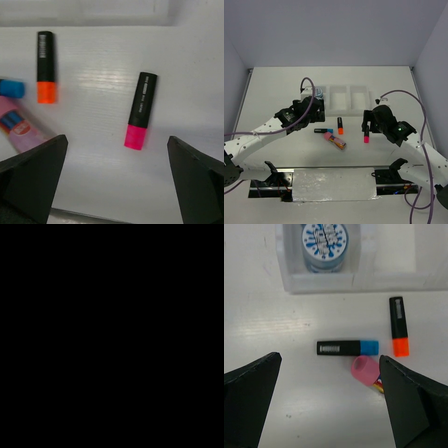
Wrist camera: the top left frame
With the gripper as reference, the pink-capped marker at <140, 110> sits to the right.
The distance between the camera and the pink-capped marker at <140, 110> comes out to 254mm.
